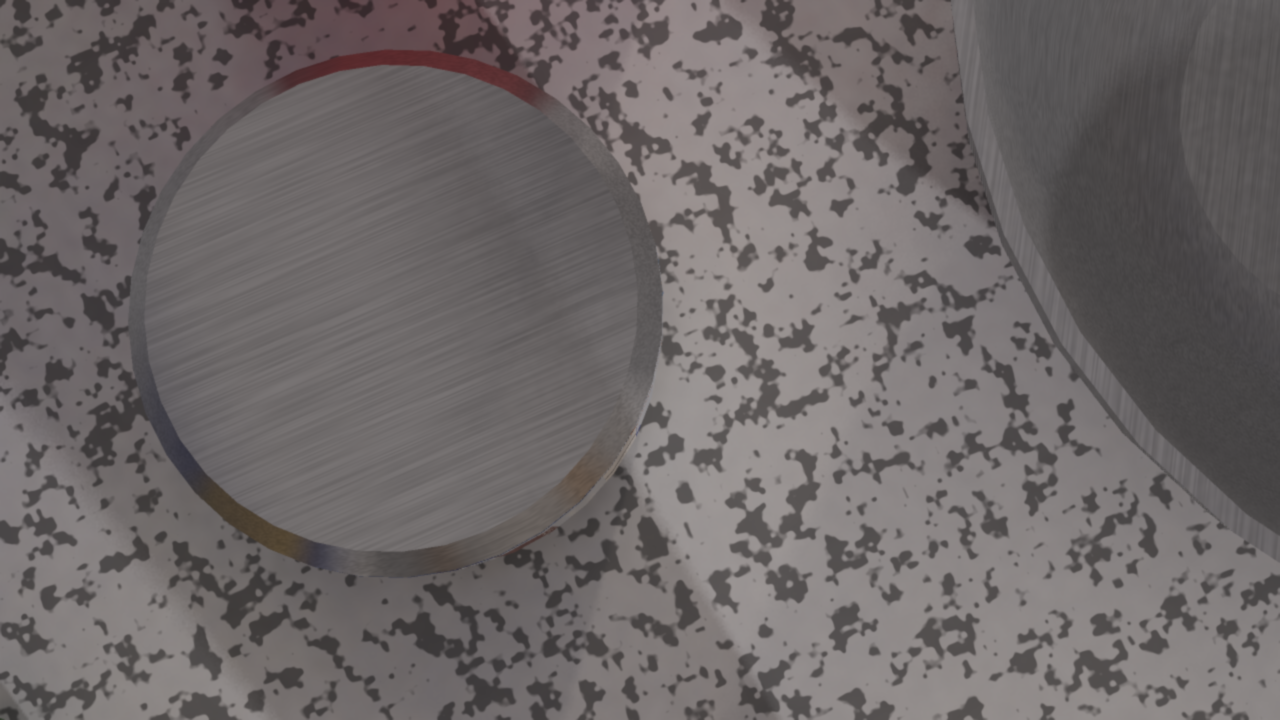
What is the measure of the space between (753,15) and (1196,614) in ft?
0.44

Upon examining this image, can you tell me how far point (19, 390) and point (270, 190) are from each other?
0.230 feet

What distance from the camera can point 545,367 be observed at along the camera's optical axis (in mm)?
210

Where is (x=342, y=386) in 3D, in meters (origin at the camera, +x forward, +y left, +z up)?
(0.209, 0.046, -0.004)

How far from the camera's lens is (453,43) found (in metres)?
0.25

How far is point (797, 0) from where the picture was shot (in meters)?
0.25

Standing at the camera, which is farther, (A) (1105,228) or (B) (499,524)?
(A) (1105,228)

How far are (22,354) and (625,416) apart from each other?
11.5 centimetres

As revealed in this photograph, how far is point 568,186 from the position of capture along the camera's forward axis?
213 mm

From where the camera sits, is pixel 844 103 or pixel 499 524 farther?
pixel 844 103

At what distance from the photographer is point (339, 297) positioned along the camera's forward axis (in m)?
0.21

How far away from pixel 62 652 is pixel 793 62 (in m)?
0.17

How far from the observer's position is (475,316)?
0.21m

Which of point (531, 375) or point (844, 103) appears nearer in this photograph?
point (531, 375)

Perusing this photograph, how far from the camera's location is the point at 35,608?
0.24 metres

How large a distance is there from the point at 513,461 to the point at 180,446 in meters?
0.05

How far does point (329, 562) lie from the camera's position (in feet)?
0.69

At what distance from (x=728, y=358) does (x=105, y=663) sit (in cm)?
12.3

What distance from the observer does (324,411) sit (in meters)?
0.21

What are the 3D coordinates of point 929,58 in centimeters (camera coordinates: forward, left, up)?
(25.2, -5.4, 5.6)

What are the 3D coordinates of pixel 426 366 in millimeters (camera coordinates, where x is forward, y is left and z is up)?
(210, 33, -1)
